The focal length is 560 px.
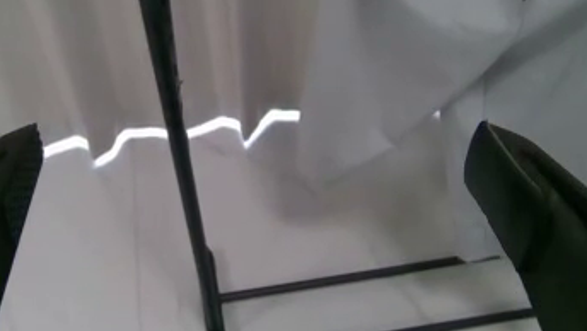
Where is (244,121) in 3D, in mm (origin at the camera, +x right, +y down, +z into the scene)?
(-137, -119, 1513)

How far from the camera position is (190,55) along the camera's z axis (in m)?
1.383

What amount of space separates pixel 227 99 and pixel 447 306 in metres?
0.750

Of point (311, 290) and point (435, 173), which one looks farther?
point (435, 173)

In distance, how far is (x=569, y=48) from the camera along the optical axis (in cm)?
67.7

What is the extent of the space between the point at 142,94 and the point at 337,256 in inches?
25.90

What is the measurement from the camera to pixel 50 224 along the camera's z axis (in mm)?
1300

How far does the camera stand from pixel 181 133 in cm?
72.5

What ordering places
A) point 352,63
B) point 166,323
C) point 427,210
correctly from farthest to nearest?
1. point 427,210
2. point 166,323
3. point 352,63

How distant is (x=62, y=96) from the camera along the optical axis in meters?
1.346

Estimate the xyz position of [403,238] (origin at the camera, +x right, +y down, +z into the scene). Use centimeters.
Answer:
(24.3, 16.5, 130.6)

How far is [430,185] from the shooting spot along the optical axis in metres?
1.437

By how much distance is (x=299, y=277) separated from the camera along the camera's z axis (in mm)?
1217

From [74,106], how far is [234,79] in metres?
0.423

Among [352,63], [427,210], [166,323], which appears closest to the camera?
[352,63]

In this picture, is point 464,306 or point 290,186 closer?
point 464,306

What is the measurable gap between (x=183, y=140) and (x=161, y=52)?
14.6cm

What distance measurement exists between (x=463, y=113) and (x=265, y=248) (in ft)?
1.976

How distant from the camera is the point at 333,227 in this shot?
1.321 m

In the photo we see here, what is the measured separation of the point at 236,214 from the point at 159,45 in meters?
0.771

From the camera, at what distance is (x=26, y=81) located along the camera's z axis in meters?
1.303

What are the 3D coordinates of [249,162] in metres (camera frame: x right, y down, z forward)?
(-0.120, -0.006, 1.480)

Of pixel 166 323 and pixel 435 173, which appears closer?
pixel 166 323
